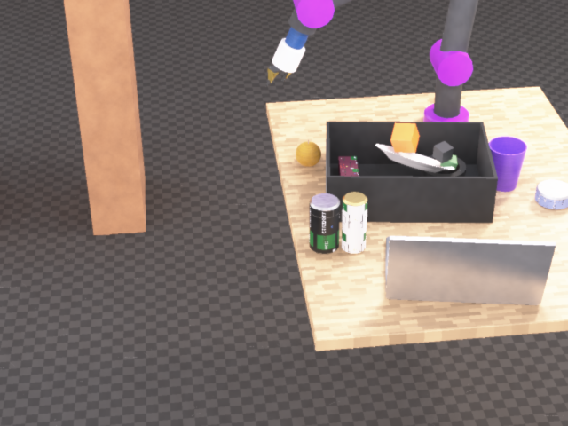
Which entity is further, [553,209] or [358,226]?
[553,209]

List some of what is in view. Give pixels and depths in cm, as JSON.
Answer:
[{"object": "block", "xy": [405, 138], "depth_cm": 257.6}]

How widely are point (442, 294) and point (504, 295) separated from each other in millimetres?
126

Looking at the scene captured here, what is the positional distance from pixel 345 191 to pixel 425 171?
0.788ft

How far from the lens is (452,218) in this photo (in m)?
2.501

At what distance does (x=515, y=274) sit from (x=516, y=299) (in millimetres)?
86

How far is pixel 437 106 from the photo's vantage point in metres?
2.843

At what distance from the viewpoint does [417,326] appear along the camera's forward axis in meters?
2.203

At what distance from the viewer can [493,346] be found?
130.65 inches

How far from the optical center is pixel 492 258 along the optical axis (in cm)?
214.3

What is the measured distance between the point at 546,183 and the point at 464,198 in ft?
0.787

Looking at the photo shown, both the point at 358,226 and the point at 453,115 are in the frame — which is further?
the point at 453,115

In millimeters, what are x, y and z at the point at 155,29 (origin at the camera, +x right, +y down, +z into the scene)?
(-615, -878, 5259)

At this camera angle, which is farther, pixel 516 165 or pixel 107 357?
pixel 107 357

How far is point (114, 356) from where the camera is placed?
3.297 m

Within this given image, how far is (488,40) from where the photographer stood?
5.126m

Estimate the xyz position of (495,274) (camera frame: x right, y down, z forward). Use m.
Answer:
(0.421, 0.123, 2.182)

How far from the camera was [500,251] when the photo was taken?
212.4 centimetres
